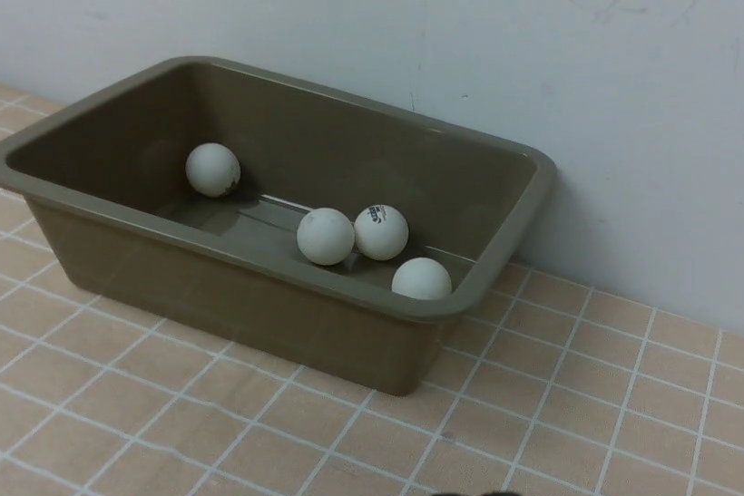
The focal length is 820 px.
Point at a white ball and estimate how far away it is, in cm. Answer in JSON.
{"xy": [214, 166], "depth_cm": 61.4}
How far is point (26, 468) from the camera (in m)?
0.415
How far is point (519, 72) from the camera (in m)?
0.556
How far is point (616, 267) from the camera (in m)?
0.611
